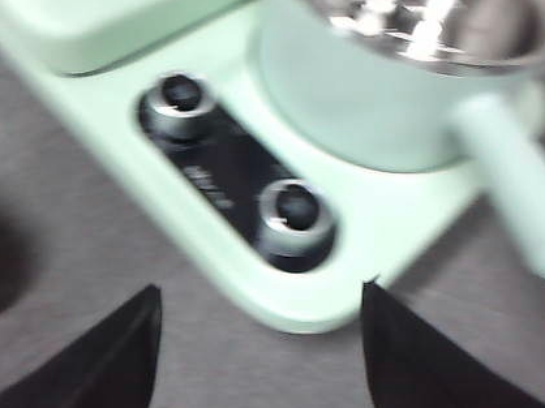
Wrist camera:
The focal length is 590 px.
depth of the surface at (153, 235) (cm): 34
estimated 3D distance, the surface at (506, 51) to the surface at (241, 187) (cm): 17
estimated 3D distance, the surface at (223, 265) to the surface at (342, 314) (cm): 6
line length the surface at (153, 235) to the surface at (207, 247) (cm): 7
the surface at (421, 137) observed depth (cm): 30
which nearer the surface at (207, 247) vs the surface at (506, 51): surface at (207, 247)
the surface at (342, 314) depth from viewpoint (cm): 28
